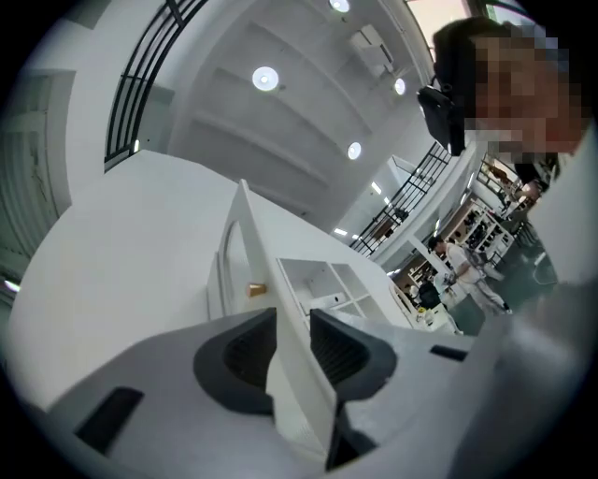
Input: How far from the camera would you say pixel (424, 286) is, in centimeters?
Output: Roughly 281.2 cm
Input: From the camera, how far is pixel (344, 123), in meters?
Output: Roughly 3.759 m
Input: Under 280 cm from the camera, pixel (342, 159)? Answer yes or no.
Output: No
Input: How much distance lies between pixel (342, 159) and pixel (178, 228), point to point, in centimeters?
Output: Roughly 565.2 cm
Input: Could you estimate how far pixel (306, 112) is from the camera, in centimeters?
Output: Roughly 331.6 cm
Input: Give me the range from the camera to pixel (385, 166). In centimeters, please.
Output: Roughly 470.0 cm
